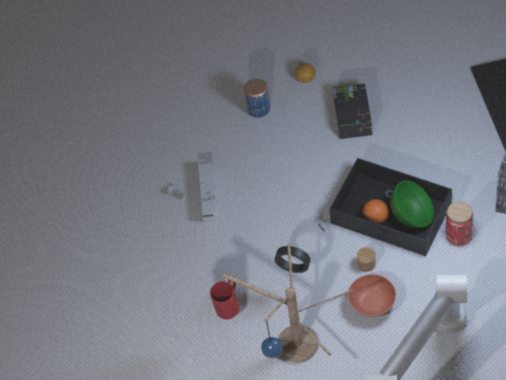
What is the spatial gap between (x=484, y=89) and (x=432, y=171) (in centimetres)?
34.0

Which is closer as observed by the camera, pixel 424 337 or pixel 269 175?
pixel 424 337

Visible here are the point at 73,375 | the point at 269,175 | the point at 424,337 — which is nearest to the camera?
the point at 424,337

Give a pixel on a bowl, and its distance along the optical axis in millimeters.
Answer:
[411,205], 4033 millimeters

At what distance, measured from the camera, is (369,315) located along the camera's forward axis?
12.455ft

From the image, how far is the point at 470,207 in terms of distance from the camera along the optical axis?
3877 mm

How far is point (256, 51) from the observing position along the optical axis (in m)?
4.461

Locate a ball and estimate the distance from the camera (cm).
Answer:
(271, 347), 361.6 cm

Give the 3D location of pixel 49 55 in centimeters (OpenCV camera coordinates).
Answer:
(-67.2, -44.2, 453.9)

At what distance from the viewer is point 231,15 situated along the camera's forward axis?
4.565m

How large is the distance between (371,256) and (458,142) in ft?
1.683

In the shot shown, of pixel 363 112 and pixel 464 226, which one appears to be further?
pixel 363 112

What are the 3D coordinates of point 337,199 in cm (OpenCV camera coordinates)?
(24.8, 2.9, 401.2)

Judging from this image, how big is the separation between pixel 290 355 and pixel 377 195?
0.592 m

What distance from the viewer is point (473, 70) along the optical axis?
14.133 ft

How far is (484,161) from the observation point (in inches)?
162.16

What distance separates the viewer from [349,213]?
4.053 m

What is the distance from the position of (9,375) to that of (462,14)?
6.069ft

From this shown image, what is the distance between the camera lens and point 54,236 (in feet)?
13.487
